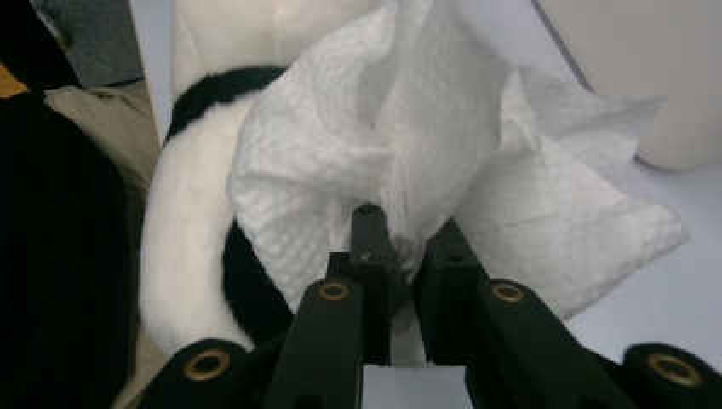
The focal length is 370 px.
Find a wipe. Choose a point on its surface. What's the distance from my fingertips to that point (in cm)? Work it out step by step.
Where the fingertips would meet: at (390, 226), depth ~ 11.2 cm
Wipe: at (402, 123), depth ~ 11.0 cm
Ahead = object depth - fingertip depth = 11.0 - 11.2 = -0.2 cm
Right of the fingertips ~ 0.4 cm
Down from the fingertips ~ -3.1 cm
Total distance = sqrt(ahead**2 + right**2 + down**2) = sqrt((-0.2)**2 + 0.4**2 + (-3.1)**2) = 3.1 cm
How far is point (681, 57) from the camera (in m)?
0.22
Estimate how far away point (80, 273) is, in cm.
29.9
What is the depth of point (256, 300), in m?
0.13
